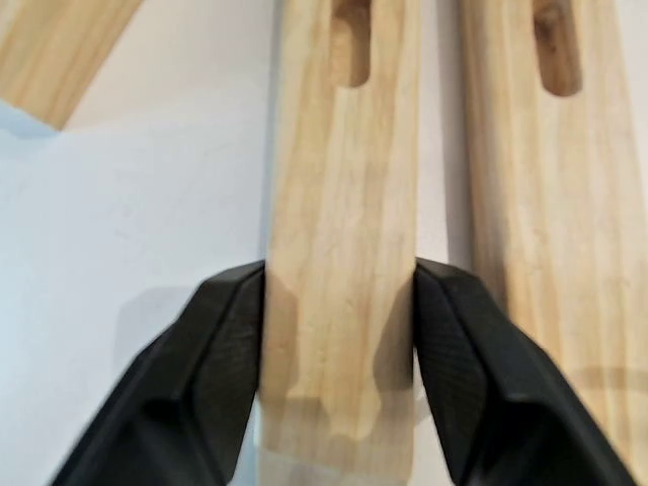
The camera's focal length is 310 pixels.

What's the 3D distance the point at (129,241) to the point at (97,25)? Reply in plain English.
From the point at (129,241) to the point at (97,25) it is 83 millimeters.

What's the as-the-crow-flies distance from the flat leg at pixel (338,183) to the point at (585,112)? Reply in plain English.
A string stretched from the flat leg at pixel (338,183) to the point at (585,112) would measure 75 millimeters.

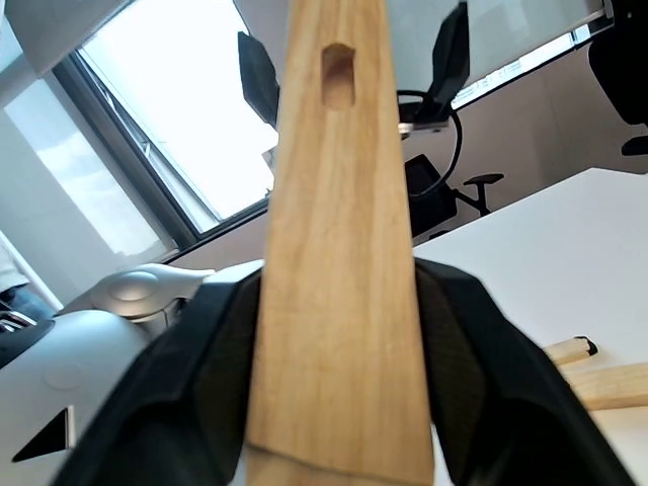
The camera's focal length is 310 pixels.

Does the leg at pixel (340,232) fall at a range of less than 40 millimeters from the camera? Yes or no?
No.

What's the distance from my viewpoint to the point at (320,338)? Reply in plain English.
The z-distance from the camera to the point at (320,338) is 75 millimeters.

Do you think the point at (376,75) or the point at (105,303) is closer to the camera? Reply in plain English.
Of the point at (105,303) and the point at (376,75), the one nearer the lens is the point at (376,75).

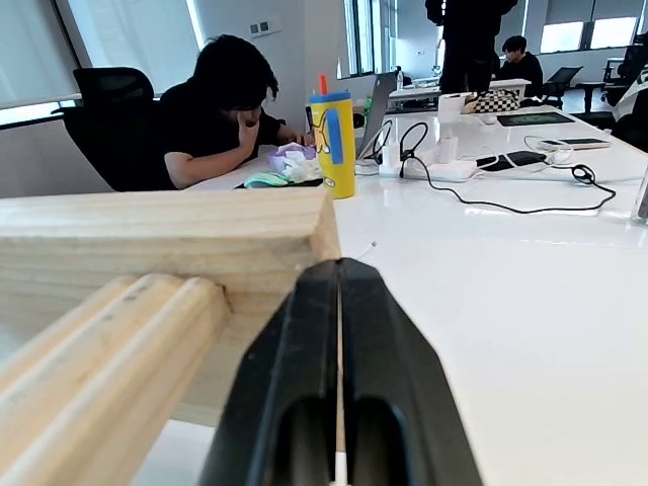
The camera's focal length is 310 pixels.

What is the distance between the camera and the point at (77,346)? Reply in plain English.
Seen from the camera, the point at (77,346) lies at a depth of 87 millimeters.

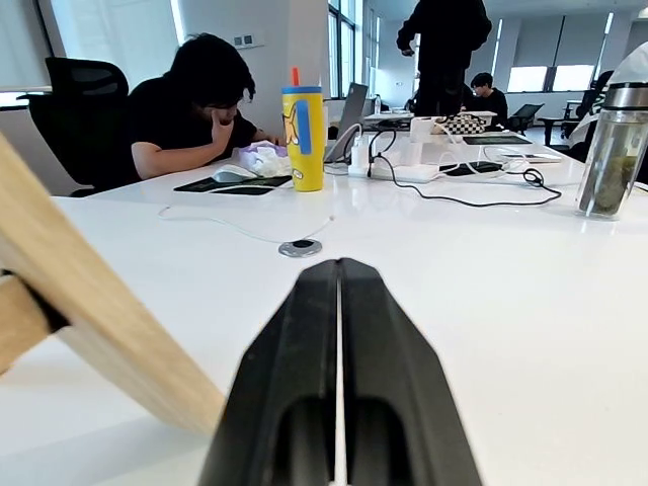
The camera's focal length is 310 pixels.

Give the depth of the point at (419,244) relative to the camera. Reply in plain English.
Seen from the camera, the point at (419,244) lies at a depth of 400 millimeters.

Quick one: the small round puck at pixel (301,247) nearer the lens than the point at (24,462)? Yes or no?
No.

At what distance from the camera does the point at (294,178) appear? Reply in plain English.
Seen from the camera, the point at (294,178) lies at a depth of 687 millimeters.

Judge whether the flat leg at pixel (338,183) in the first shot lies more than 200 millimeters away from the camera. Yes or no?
No.

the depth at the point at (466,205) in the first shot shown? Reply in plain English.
The depth of the point at (466,205) in the first shot shown is 107 millimeters.

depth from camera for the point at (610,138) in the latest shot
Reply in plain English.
The range from the camera to the point at (610,138) in the latest shot is 423 millimeters.

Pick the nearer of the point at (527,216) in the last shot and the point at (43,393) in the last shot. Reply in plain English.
Between the point at (527,216) in the last shot and the point at (43,393) in the last shot, the one that comes first in depth is the point at (43,393) in the last shot.

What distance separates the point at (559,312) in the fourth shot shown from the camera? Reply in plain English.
By my estimate, the point at (559,312) in the fourth shot shown is 259 millimeters from the camera.

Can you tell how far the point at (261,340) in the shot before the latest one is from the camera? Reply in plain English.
The photo places the point at (261,340) in the shot before the latest one at a depth of 68 millimeters.

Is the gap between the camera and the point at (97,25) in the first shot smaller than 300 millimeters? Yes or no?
Yes.

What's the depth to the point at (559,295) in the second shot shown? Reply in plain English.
Seen from the camera, the point at (559,295) in the second shot shown lies at a depth of 447 millimeters.

